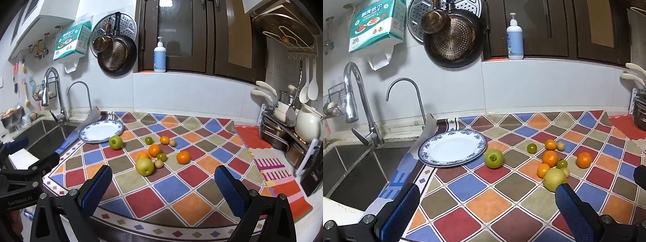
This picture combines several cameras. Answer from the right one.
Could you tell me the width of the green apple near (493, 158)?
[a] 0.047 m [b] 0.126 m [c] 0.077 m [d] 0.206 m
a
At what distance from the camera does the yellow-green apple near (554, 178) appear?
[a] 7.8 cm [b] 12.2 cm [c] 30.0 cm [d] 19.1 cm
c
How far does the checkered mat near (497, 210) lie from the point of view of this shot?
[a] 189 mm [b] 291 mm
b
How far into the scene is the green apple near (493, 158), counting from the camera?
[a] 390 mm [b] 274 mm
a
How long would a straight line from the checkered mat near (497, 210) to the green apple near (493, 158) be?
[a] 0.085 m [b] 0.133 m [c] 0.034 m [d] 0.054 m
b
